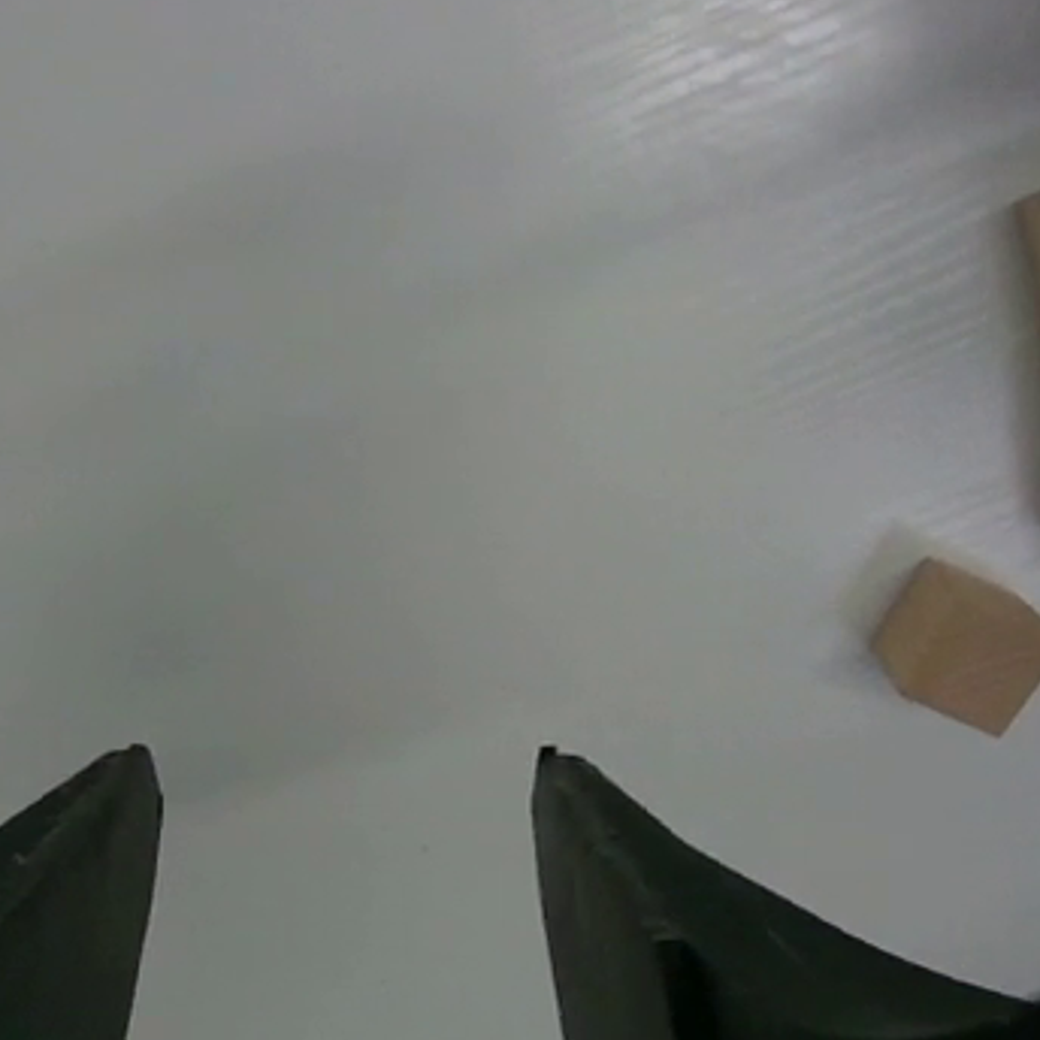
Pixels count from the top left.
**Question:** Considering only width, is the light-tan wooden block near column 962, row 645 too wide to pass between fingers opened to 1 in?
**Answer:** yes

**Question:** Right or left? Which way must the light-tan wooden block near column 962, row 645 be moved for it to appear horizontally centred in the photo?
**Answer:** left

